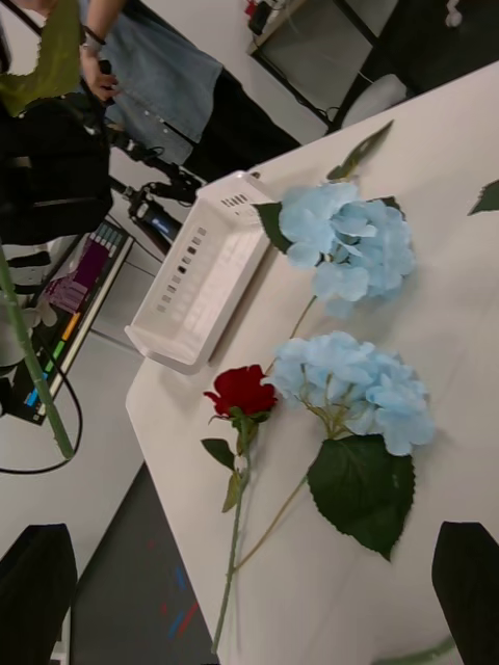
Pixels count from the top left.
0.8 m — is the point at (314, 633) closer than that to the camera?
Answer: Yep
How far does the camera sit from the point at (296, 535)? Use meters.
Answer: 0.401 m
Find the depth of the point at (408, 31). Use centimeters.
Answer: 236.3 cm
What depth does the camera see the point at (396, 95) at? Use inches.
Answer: 83.1 in
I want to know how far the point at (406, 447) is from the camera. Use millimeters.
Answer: 319 mm
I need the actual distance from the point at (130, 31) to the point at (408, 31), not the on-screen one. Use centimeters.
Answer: 184.2 cm
